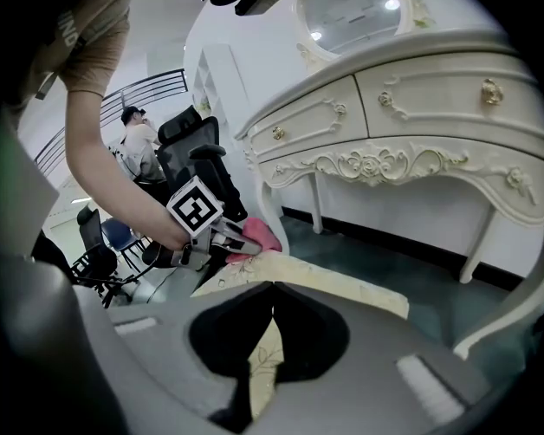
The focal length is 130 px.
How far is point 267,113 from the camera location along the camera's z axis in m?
0.300

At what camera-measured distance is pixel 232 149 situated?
1.070 metres

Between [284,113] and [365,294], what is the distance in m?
0.405

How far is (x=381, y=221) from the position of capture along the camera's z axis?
60.2 centimetres

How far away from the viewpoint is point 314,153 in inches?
11.25

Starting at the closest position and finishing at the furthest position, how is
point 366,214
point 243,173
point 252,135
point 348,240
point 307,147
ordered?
point 307,147, point 252,135, point 366,214, point 348,240, point 243,173

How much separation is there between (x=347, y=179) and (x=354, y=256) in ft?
2.023

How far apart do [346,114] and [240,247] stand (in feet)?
1.069

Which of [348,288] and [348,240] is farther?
[348,240]

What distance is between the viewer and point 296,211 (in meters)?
1.218

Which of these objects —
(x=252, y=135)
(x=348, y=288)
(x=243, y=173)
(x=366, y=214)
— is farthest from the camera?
(x=243, y=173)

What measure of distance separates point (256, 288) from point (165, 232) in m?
0.190

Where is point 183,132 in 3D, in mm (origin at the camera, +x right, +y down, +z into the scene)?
(-639, -611, 733)

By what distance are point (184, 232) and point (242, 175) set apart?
3.365 ft

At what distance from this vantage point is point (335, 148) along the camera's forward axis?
0.241 meters

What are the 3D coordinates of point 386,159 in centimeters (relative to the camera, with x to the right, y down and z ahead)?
(19.9, -10.0, 17.1)

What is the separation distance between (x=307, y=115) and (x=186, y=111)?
3.094 ft

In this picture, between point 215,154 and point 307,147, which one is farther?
point 215,154

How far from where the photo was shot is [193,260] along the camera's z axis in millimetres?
217

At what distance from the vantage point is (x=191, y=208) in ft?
0.590

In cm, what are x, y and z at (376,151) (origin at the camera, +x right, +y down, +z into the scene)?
(18.5, -11.8, 18.0)

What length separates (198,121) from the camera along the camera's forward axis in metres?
0.708

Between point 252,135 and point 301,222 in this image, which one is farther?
point 301,222
